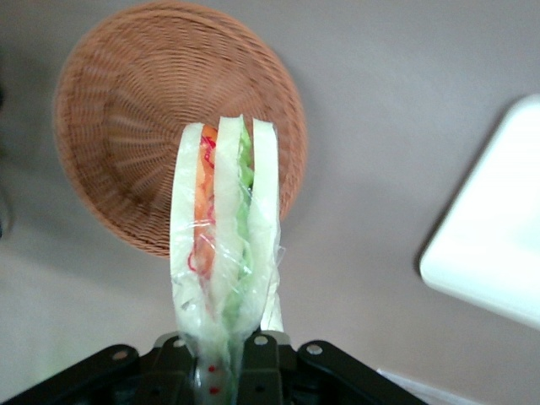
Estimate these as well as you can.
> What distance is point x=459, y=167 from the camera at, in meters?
0.418 meters.
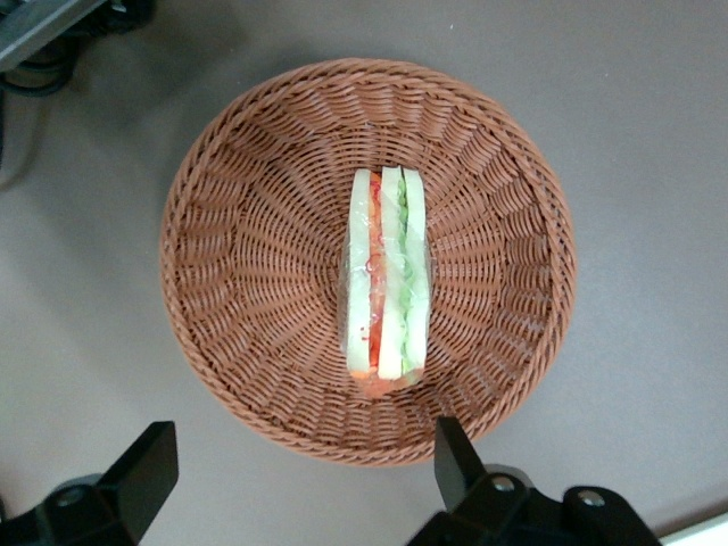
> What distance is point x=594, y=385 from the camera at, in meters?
0.369 meters.
